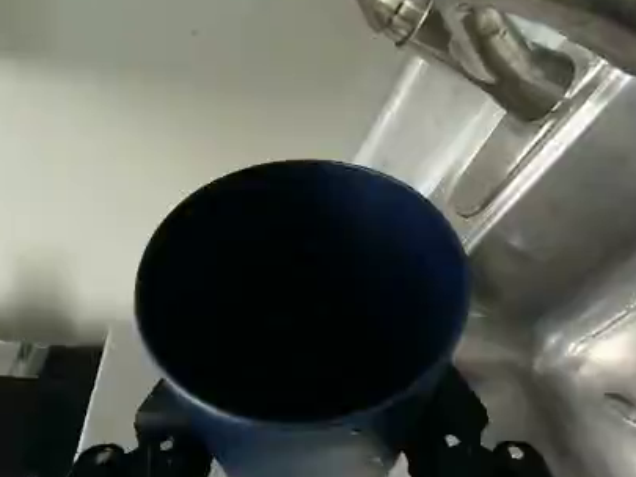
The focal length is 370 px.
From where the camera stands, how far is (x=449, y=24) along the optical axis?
0.237m

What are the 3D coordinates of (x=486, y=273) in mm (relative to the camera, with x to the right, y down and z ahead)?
(183, 40, 415)

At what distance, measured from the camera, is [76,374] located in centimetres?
46.8

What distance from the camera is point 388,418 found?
7.8 centimetres

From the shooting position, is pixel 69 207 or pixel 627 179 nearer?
pixel 627 179

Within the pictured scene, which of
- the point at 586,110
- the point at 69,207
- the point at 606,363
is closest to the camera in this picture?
the point at 586,110

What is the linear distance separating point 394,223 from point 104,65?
38.6 cm

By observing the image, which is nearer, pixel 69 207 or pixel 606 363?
pixel 606 363

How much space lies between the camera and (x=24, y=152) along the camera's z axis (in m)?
0.417

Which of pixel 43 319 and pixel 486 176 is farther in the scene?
pixel 43 319

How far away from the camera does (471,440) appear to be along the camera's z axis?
0.117 meters

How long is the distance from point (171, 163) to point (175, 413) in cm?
39.4

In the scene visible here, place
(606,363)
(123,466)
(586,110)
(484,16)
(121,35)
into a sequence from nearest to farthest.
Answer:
(123,466), (484,16), (586,110), (121,35), (606,363)

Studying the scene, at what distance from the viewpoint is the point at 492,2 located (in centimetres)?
15.8

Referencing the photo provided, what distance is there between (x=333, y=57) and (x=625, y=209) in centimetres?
32.4

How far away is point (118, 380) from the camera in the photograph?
1.484 ft

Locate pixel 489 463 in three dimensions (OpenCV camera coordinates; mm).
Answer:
(55, 72, 114)

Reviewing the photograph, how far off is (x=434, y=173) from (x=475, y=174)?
0.229 ft

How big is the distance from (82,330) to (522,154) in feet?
2.226

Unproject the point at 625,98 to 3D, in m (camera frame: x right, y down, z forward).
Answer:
(0.239, -0.108, 0.309)

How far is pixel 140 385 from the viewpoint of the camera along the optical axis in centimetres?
46.0

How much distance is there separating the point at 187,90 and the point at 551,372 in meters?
0.531

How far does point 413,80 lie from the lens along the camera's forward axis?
0.415 meters
